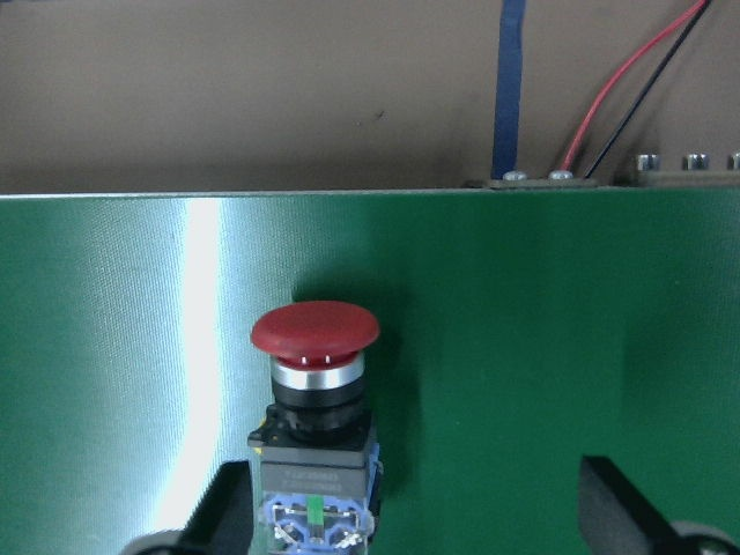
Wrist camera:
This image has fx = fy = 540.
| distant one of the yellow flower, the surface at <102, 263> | no yellow flower visible |
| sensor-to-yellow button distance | yellow button not visible |
